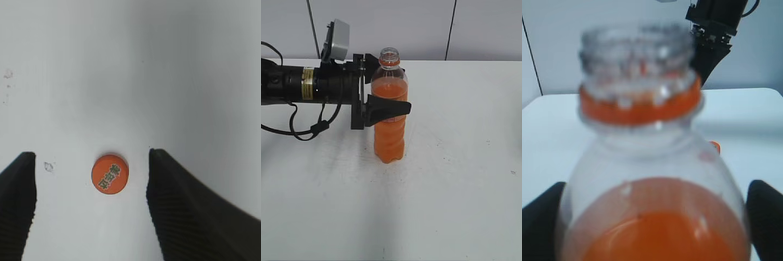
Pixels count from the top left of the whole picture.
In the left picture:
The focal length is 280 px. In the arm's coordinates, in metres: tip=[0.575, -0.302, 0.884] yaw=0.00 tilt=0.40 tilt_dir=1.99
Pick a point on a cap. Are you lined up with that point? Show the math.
Cap: pixel (109, 173)
Going straight down, the gripper lands at: (111, 137)
Gap right in the image ≈ 0.000 m
Gap up in the image ≈ -0.027 m
Image right, in the arm's axes = (cos(yaw), sin(yaw)) = (cos(0.00), sin(0.00)) = (1.000, 0.000)
Image up, in the arm's axes = (-sin(yaw), cos(yaw)) = (0.000, 1.000)
Move = gap right × image right + gap up × image up = 0.000 × (1.000, 0.000) + (-0.027) × (0.000, 1.000) = (0.000, -0.027) m
Target = tip + move = (0.575, -0.302) + (0.000, -0.027) = (0.575, -0.329) m
Length of the move = √(0.000² + (-0.027)²) = 0.027 m
Lined up (within 0.02 m)? 0.027 ≥ 0.02, so no
